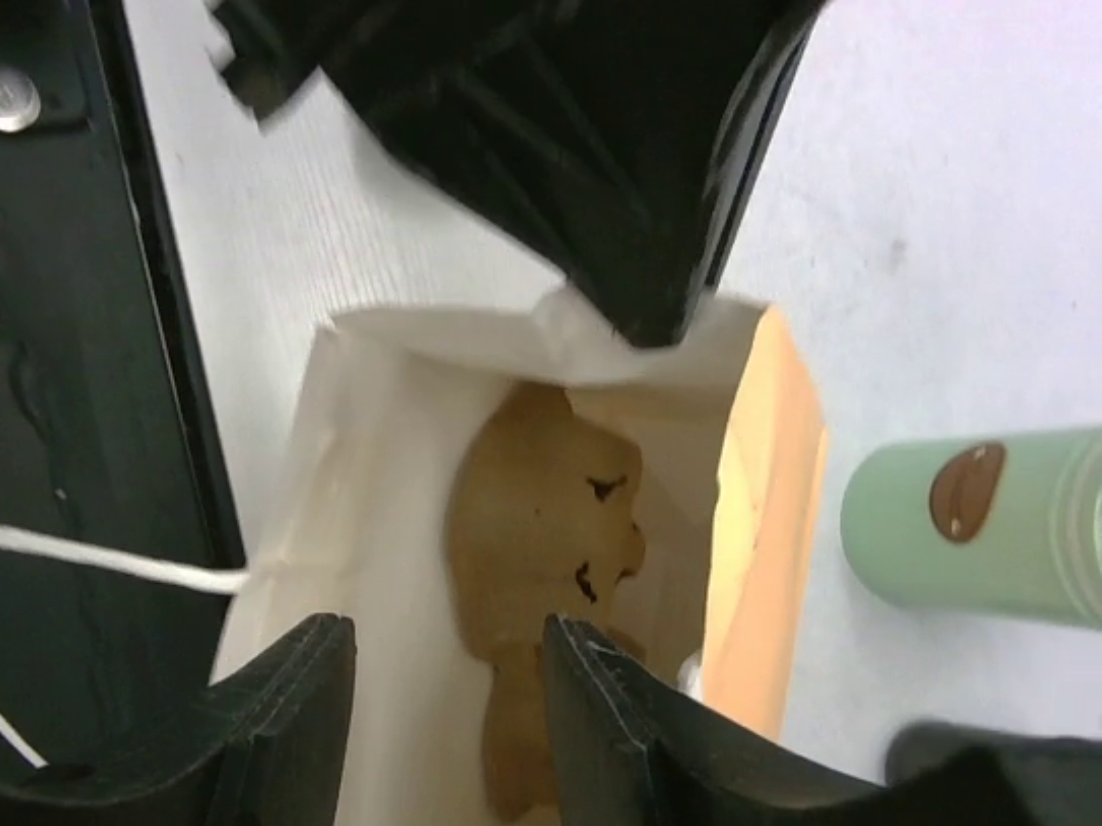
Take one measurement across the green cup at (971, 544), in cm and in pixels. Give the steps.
Physical size ≈ 9.3 cm
Endpoints: (971, 439), (971, 609)
Size in pixels = 609 − 439 = 170 px
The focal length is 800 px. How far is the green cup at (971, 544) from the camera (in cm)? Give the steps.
Distance = focal length × physical size / size in pixels = 800 × 9.3 / 170 = 43.8 cm
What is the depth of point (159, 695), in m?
0.397
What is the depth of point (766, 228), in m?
0.489
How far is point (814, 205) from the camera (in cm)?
49.8
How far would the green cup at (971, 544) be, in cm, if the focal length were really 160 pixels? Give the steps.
Distance = focal length × physical size / size in pixels = 160 × 9.3 / 170 = 8.8 cm
